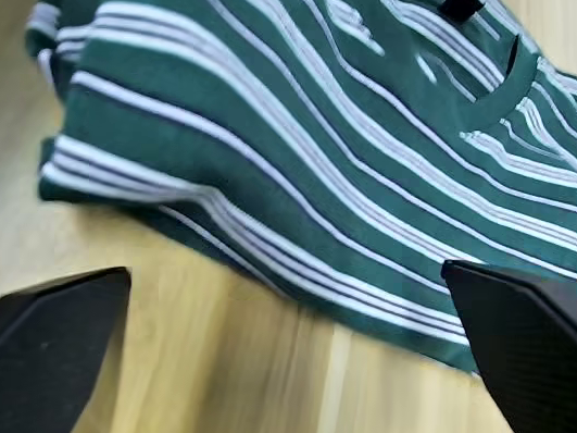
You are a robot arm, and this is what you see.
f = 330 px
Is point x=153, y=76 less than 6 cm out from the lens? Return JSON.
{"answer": false}
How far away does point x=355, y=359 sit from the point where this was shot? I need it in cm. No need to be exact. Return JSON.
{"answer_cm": 13}
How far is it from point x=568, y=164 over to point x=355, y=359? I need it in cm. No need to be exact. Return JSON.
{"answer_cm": 19}
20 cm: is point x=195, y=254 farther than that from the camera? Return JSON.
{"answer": false}
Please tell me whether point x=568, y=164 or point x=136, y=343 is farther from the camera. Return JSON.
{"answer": "point x=568, y=164"}
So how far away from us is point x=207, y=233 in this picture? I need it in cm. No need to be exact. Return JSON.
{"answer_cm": 11}
